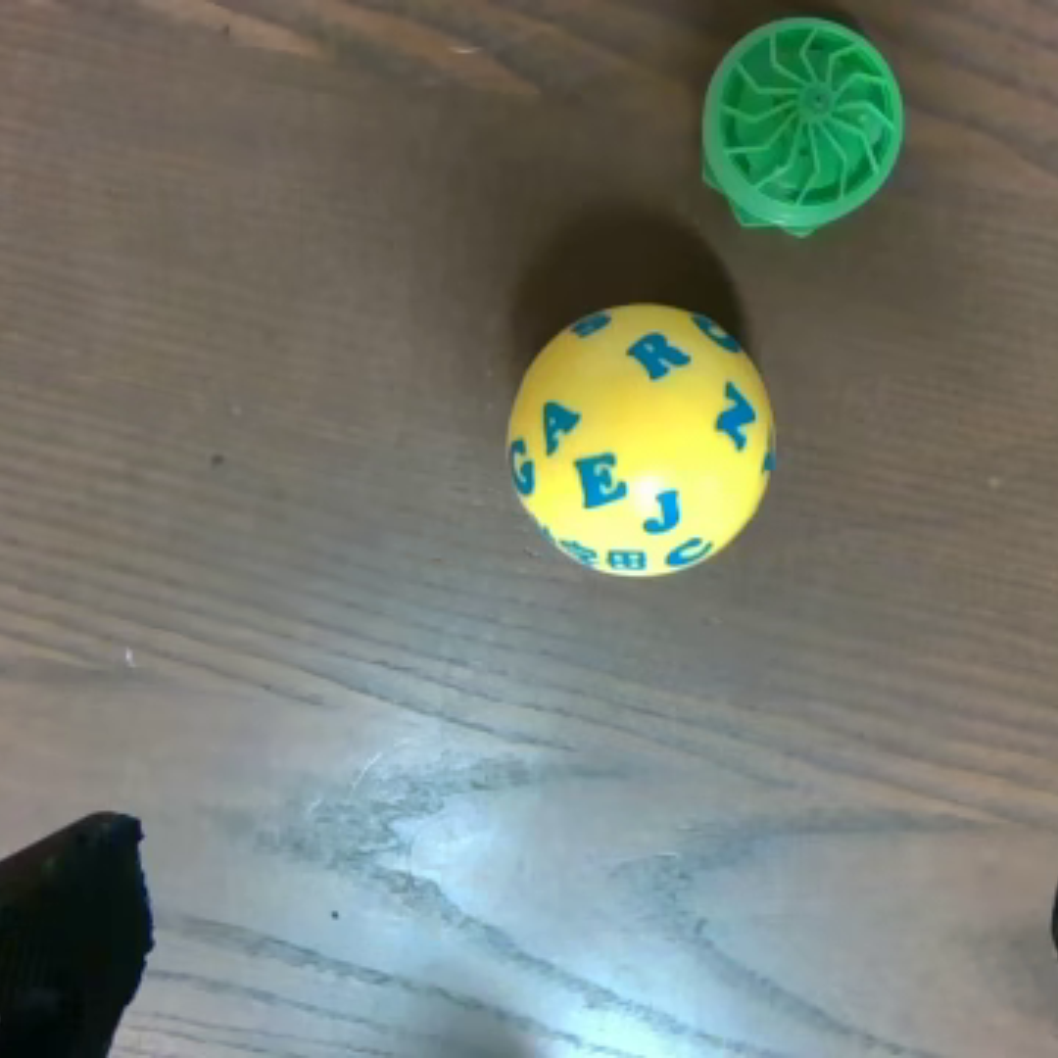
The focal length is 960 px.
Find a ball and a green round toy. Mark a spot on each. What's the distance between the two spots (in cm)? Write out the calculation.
Ball: at (645, 436), depth ≈ 20.8 cm
Green round toy: at (800, 133), depth ≈ 24.3 cm
Offset across the image ≈ 9.1 cm
Depth offset = 24.3 - 20.8 = 3.5 cm
Total distance = √(offset across the image² + depth offset²) = √(9.1² + 3.5²) = 9.7 cm
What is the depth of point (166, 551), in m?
0.271
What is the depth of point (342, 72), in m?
0.264
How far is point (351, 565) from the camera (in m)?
0.272
